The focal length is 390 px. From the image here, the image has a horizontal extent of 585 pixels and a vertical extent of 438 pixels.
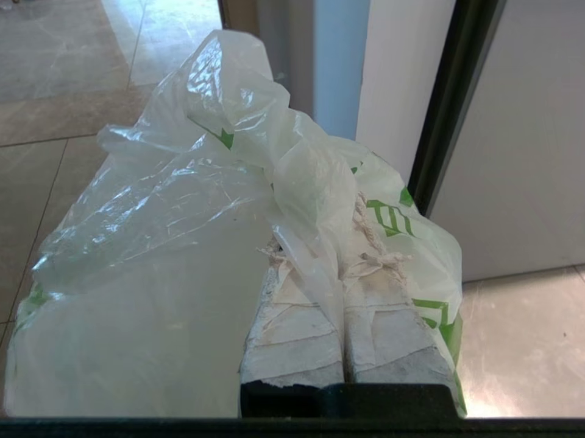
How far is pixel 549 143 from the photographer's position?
531 mm

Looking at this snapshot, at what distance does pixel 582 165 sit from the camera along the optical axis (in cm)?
58.1

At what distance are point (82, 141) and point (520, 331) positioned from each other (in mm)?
1251

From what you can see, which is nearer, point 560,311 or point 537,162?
point 537,162

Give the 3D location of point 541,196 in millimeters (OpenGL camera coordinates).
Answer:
(395, 35, -623)

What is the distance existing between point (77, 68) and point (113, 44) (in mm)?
196

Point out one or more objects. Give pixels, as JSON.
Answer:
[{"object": "trash bag", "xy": [172, 200]}]

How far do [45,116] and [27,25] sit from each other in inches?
30.56

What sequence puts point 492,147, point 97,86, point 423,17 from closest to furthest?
point 423,17, point 492,147, point 97,86

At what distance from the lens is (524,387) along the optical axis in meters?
0.699

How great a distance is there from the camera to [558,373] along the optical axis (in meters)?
0.713

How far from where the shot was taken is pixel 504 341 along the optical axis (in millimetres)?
753

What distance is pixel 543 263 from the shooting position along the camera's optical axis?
0.806m

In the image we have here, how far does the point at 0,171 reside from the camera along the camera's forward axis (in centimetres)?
111.5

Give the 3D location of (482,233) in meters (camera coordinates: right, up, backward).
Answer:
(0.327, -0.025, -0.677)

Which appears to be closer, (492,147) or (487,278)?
(492,147)

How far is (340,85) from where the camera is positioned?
56.9cm

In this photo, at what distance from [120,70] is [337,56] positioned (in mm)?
1171
